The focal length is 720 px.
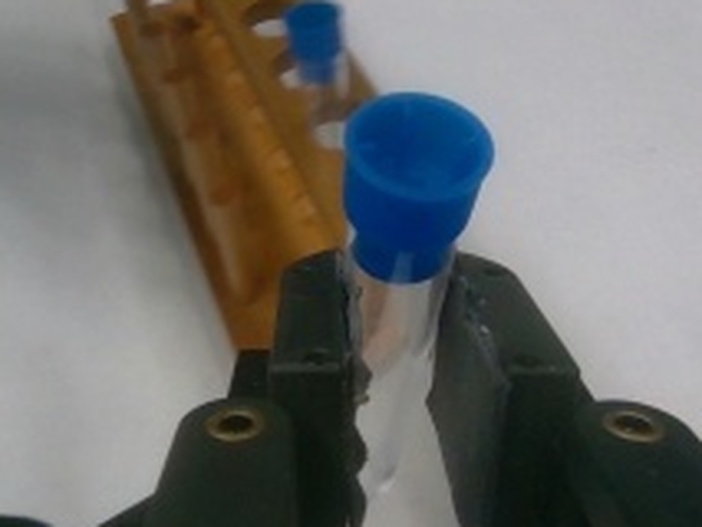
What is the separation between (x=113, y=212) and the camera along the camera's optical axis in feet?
1.03

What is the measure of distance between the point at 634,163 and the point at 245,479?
31.2cm

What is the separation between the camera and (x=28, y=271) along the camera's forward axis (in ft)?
0.96

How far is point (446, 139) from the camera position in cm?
6.7

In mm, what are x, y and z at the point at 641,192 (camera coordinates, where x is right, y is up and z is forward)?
(128, 31, 323)

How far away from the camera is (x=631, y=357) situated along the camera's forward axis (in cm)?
27.3

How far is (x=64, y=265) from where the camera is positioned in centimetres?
29.6

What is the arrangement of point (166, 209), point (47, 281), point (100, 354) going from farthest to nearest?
1. point (166, 209)
2. point (47, 281)
3. point (100, 354)

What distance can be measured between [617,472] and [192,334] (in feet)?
0.75

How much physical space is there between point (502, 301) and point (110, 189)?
269mm

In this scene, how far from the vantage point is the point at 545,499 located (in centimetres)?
7.9

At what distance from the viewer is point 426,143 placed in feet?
0.22

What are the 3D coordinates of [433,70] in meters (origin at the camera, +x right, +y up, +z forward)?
(0.042, 0.099, 0.371)

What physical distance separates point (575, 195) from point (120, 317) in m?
0.20

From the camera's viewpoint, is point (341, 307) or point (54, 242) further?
point (54, 242)

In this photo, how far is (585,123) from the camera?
349 mm

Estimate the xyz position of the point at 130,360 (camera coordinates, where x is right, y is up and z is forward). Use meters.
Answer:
(-0.084, -0.037, 0.269)

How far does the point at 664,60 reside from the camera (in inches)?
14.86

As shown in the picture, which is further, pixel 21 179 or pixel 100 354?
pixel 21 179

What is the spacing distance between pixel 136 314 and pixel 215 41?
15.7cm

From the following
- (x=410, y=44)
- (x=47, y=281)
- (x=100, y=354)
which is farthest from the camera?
(x=410, y=44)

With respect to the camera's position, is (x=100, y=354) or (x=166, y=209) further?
(x=166, y=209)

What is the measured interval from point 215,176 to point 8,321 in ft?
0.37
